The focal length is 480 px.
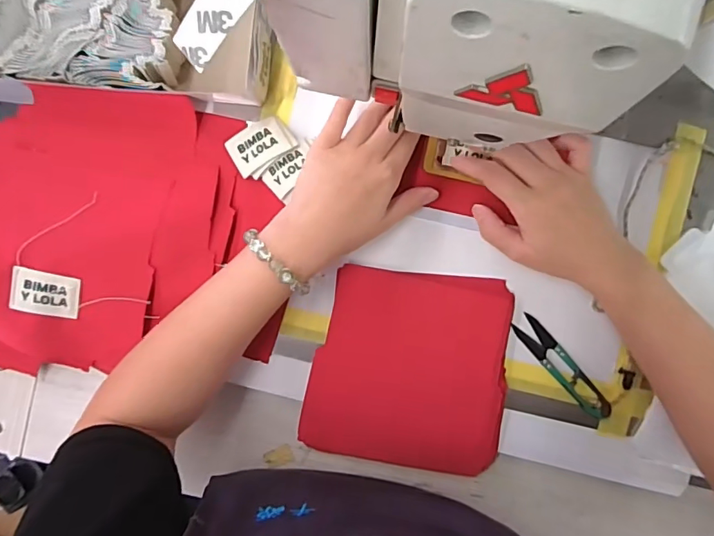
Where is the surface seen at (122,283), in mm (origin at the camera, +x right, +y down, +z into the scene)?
(-187, 12, 383)

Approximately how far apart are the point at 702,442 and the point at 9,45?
599mm

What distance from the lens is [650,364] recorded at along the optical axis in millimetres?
355

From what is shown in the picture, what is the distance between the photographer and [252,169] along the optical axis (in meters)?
0.397

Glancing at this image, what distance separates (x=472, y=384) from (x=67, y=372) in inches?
14.22

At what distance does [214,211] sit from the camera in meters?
0.396

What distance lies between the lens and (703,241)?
396 mm

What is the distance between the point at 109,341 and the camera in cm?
40.2

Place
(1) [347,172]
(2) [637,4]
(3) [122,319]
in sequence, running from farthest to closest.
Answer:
(3) [122,319], (1) [347,172], (2) [637,4]

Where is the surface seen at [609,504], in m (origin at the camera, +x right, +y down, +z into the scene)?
(0.224, 0.210, 0.427)

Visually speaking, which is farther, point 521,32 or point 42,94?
point 42,94

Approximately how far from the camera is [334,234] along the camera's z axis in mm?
351

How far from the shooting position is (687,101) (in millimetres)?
399

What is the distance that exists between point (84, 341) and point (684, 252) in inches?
19.77

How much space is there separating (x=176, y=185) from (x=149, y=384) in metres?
0.161

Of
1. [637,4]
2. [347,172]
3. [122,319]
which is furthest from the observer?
[122,319]

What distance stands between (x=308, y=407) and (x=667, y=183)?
1.156 feet

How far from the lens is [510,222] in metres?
0.373

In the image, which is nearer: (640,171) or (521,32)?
(521,32)

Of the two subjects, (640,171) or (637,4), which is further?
(640,171)

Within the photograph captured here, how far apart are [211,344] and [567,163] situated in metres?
0.300

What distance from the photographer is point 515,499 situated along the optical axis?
0.427 meters

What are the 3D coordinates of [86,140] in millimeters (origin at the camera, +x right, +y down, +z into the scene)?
(-225, -107, 400)
